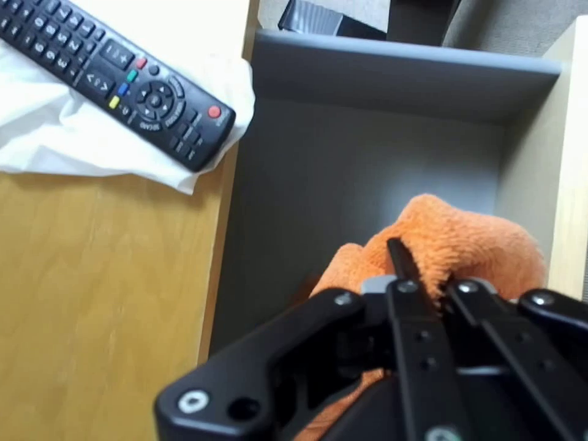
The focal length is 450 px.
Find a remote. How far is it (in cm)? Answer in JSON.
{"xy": [153, 100], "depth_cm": 30.6}
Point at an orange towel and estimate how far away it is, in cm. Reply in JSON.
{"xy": [466, 244], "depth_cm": 15.3}
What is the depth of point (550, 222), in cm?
36.4
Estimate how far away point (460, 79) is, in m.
0.426
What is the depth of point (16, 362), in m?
0.327
